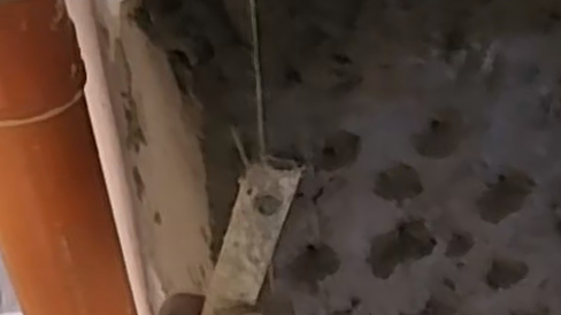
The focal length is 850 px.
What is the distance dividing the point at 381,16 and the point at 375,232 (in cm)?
12.9

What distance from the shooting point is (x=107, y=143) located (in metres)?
0.78

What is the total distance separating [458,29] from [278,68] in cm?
9.3

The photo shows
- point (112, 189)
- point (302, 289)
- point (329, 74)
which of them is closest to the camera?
point (329, 74)

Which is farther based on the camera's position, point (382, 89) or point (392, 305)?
point (392, 305)

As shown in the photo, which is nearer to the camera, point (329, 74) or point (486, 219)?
point (329, 74)

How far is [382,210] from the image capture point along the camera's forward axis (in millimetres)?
457

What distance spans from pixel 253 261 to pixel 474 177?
0.17 meters

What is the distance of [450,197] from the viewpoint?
1.533 ft

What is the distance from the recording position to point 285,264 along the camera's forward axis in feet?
1.49

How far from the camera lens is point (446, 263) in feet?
1.63

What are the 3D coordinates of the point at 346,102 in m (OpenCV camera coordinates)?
(0.032, -0.026, 0.412)

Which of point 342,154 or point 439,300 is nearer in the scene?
point 342,154

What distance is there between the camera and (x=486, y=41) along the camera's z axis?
0.42 meters

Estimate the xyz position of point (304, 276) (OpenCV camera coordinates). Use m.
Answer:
(0.013, 0.066, 0.463)

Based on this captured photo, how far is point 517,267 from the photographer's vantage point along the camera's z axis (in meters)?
0.52

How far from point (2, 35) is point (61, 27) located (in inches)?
1.96

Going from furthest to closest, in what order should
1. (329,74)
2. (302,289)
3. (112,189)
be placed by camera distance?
(112,189), (302,289), (329,74)

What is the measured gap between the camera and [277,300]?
18.22 inches

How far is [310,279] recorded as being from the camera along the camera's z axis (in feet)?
1.53

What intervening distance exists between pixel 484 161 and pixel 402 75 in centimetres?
8.4

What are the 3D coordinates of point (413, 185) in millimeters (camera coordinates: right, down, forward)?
(72, 15, 453)

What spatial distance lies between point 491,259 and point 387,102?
0.14m
